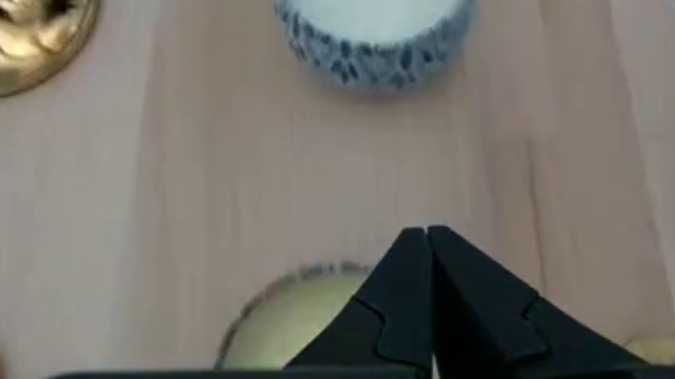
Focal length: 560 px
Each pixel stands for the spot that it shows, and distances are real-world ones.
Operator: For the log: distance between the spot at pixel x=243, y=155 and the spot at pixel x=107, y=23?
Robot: around 0.073 m
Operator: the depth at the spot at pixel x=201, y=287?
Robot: around 0.167 m
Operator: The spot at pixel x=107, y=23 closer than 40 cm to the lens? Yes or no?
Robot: yes
